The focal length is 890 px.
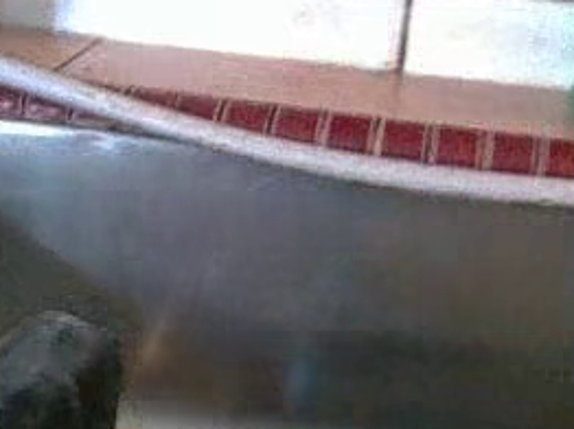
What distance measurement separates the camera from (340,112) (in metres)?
0.331

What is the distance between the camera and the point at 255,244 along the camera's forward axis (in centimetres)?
31.7

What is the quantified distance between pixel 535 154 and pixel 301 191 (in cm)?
8.5

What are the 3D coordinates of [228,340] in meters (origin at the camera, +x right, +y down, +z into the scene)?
(-0.023, 0.048, 0.333)

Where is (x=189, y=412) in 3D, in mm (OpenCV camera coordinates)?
(-39, 78, 341)

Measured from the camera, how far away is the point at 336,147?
31.4 cm

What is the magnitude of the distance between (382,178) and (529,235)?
0.175 feet

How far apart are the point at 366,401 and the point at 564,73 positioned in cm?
16.5

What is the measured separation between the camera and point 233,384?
33.8 centimetres

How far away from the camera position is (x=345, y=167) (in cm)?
30.0

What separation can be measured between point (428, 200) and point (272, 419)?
108 millimetres

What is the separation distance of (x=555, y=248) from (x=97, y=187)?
163 millimetres

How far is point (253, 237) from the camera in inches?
12.44

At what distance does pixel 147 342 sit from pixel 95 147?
0.078 metres

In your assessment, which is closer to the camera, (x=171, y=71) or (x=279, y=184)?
(x=279, y=184)

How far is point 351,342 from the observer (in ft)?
1.065

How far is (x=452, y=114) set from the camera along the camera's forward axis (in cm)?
34.1

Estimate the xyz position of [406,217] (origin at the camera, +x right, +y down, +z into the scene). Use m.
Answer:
(0.041, 0.001, 0.303)

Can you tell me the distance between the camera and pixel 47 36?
1.290 feet
